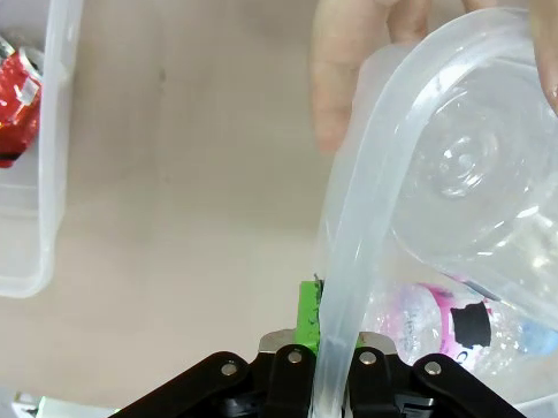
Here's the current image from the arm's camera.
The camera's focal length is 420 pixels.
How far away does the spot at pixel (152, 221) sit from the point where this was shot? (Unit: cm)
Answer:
About 37.9 cm
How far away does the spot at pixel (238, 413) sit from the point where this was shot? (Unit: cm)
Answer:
About 10.0 cm
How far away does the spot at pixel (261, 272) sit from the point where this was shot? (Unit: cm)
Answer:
About 41.6 cm
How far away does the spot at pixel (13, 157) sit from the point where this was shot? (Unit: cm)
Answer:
About 30.6 cm
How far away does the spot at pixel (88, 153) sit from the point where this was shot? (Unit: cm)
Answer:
About 34.4 cm
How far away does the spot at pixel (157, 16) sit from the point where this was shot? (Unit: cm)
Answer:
About 30.3 cm
